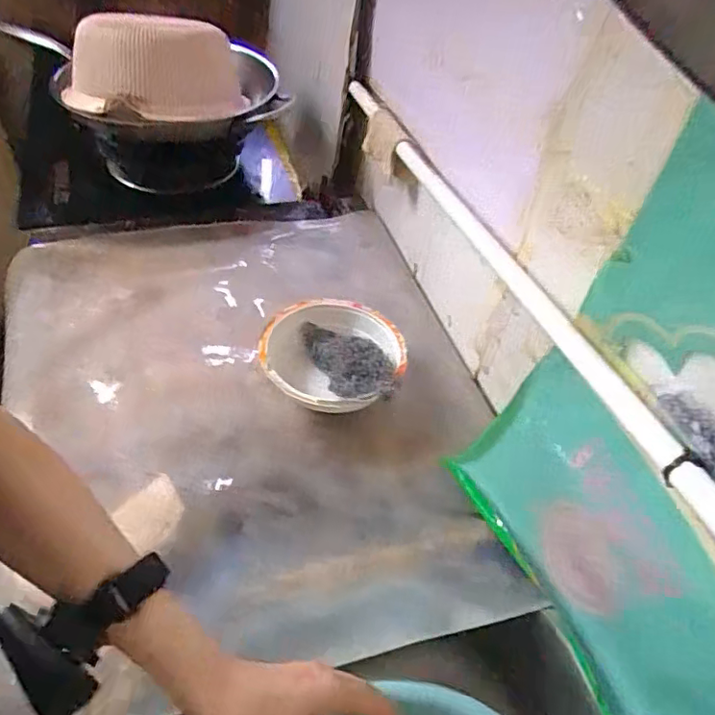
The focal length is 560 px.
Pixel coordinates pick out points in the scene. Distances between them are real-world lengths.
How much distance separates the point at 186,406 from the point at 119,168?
547mm

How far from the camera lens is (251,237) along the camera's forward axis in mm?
813

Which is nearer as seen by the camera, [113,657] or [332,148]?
[113,657]

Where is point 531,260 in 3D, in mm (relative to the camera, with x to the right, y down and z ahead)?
(159, -88, 519)

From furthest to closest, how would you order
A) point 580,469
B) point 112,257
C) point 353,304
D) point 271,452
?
point 112,257 → point 353,304 → point 271,452 → point 580,469

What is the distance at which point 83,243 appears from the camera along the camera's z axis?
0.779 metres

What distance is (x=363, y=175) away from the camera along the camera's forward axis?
0.829 meters

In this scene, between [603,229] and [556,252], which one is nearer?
[603,229]

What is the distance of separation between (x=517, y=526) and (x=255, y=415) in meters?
0.281

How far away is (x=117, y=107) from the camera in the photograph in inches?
31.05

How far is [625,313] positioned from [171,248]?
1.999 feet

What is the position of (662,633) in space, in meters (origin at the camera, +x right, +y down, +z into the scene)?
(0.216, 0.196, 0.408)

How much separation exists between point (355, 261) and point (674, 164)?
49.2 centimetres

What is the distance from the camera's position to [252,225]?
0.826 metres

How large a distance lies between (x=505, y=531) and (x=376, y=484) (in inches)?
4.95

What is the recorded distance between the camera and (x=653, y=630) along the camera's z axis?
41.3 cm

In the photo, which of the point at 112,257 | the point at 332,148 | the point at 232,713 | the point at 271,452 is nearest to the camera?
the point at 232,713

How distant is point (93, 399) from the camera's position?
0.607 meters

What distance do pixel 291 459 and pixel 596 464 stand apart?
27.7 centimetres

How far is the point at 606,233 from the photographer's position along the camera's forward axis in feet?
1.376

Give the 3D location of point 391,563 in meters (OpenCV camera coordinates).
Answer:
(0.030, 0.181, 0.496)

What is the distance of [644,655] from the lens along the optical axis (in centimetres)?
42.4

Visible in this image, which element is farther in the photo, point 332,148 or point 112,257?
point 332,148
